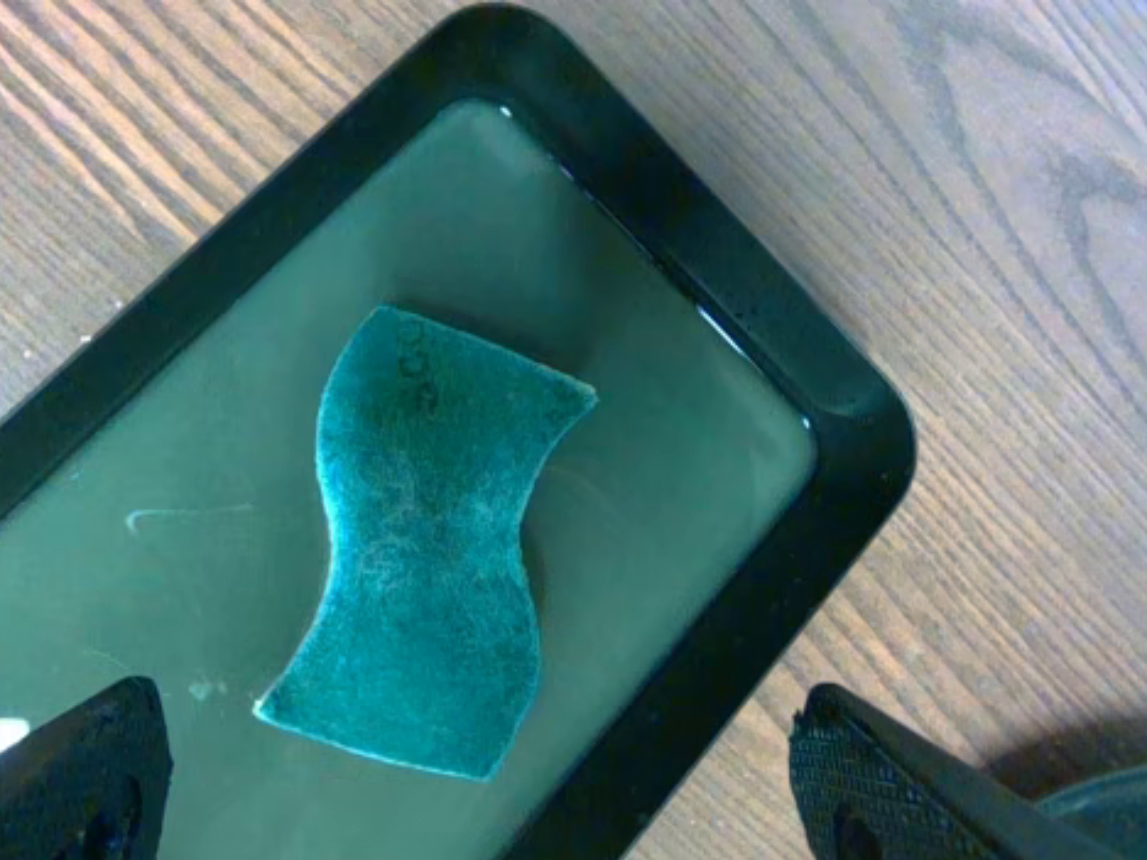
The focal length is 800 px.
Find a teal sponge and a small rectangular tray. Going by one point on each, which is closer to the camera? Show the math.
Teal sponge: pixel (430, 545), depth ≈ 20.9 cm
Small rectangular tray: pixel (844, 427), depth ≈ 25.4 cm
Comparison: 20.9 < 25.4
Answer: teal sponge
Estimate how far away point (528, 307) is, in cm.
25.0
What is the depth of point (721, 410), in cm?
26.2
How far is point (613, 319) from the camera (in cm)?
25.6
